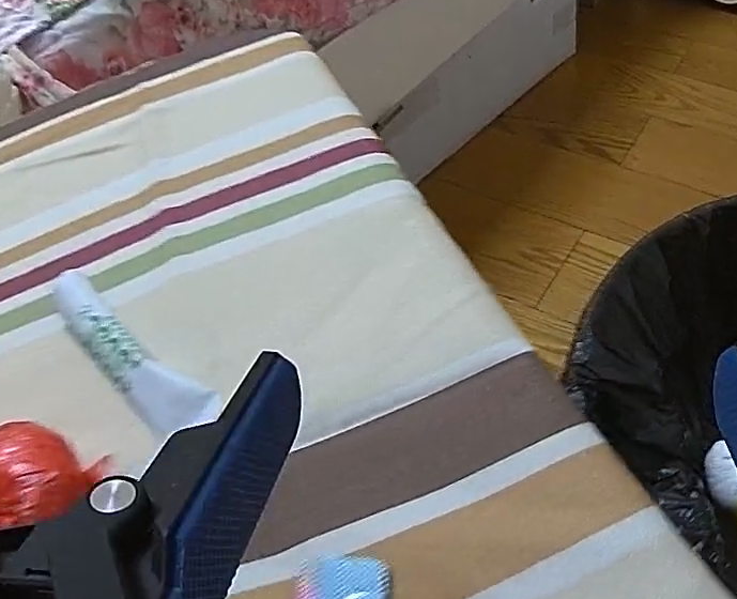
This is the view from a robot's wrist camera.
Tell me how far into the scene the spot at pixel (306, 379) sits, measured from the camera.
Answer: 205 mm
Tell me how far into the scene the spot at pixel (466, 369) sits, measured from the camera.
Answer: 196 mm
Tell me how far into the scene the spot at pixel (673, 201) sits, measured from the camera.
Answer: 1062 mm
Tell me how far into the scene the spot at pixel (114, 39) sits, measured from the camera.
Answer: 545 mm
